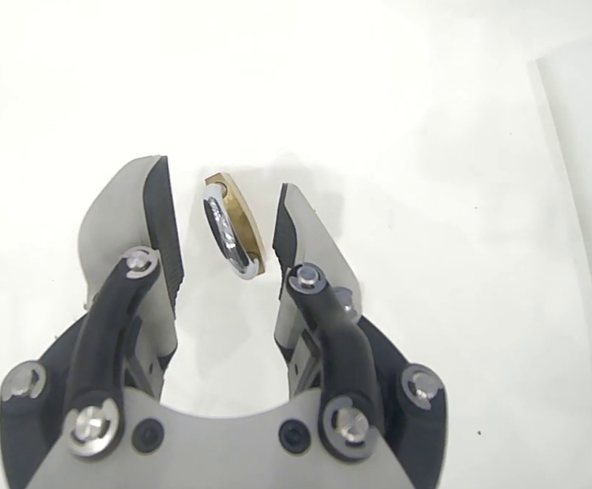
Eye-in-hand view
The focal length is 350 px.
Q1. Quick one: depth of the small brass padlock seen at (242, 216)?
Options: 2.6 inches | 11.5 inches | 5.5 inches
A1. 5.5 inches

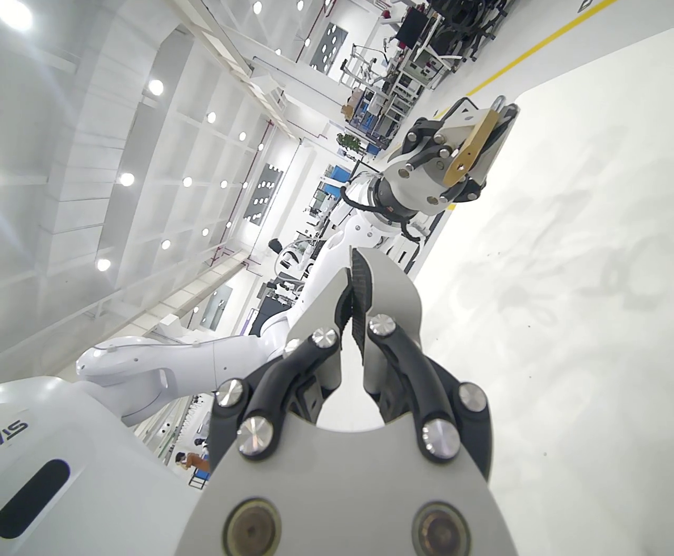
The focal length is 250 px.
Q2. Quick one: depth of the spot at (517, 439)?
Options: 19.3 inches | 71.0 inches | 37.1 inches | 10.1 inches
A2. 10.1 inches

